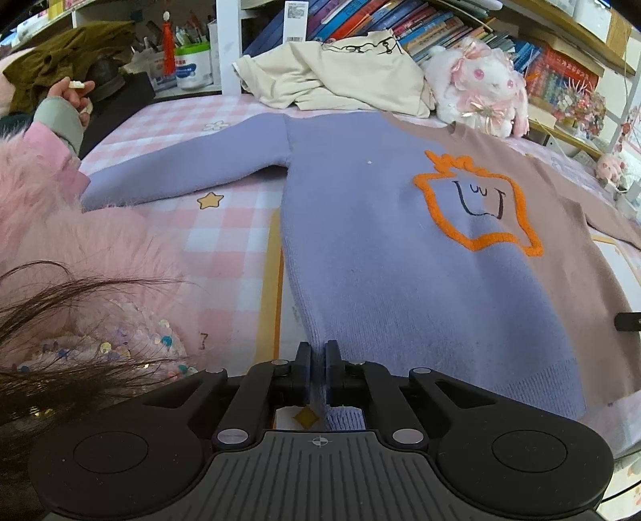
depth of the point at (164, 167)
28 centimeters.
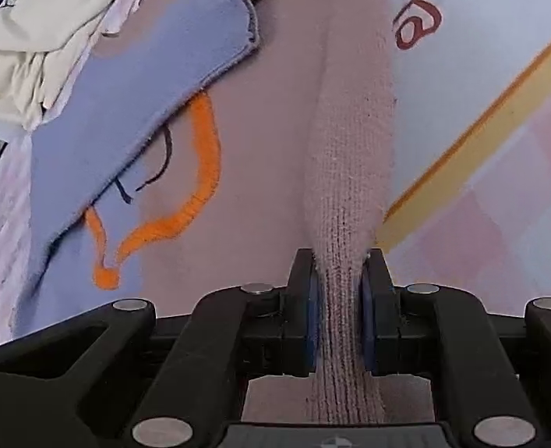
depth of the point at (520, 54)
18 centimeters.
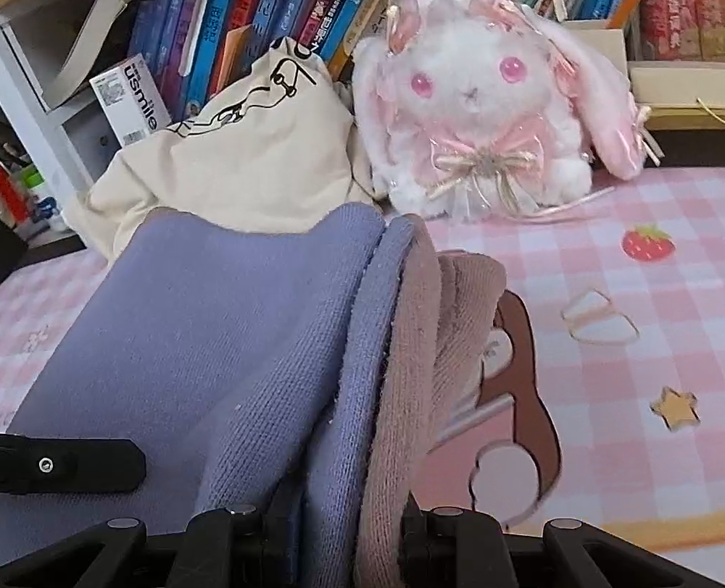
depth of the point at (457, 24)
33 centimeters.
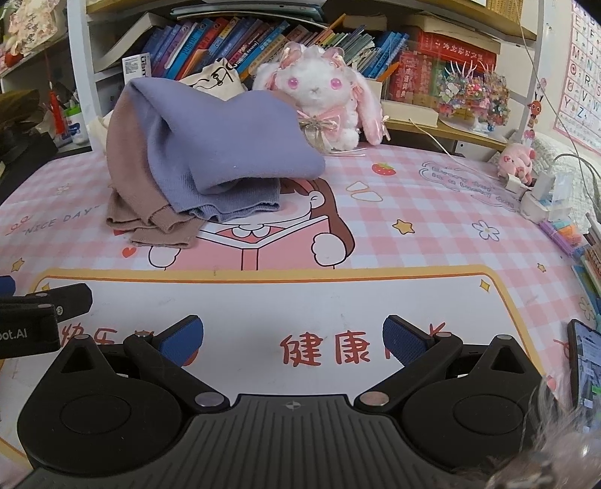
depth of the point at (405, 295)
24 centimeters.
